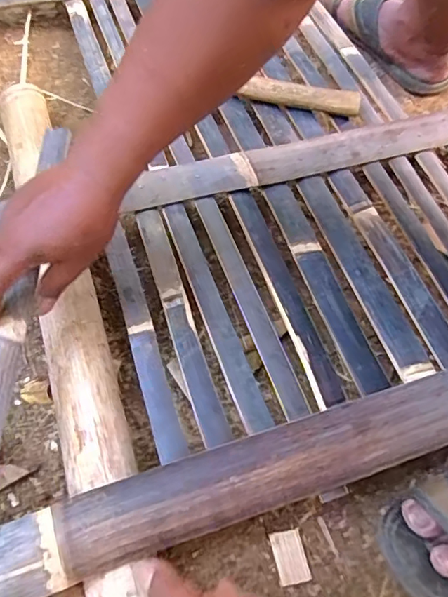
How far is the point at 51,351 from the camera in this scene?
1.522 feet

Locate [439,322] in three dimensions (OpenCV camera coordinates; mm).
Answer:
(203, 16, 527)

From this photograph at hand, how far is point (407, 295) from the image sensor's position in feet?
1.774

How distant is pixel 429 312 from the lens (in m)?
0.529

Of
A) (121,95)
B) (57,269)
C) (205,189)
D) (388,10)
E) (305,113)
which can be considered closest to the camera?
(121,95)

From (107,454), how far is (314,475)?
165 mm

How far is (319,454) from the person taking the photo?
0.449 metres

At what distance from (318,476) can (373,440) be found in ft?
0.183

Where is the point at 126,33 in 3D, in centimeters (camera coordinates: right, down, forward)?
(-13.9, -38.2, 66.4)

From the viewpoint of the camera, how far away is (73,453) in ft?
1.436

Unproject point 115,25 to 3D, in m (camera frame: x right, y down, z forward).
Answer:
(-0.156, -0.393, 0.661)

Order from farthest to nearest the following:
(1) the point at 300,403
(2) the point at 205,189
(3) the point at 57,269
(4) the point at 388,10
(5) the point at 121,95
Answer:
1. (4) the point at 388,10
2. (2) the point at 205,189
3. (1) the point at 300,403
4. (3) the point at 57,269
5. (5) the point at 121,95

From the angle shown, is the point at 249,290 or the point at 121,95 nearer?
the point at 121,95

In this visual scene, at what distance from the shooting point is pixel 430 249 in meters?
0.568

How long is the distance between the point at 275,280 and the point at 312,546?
0.227 m

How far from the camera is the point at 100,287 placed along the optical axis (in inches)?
21.96

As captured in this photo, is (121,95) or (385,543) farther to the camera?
(385,543)

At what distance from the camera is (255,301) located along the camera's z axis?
1.647 feet

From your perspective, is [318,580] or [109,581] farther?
[318,580]

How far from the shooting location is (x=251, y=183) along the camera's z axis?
553 millimetres

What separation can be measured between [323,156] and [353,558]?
0.388 metres

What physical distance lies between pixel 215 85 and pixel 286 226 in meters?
0.227

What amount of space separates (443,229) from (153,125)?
1.220 feet
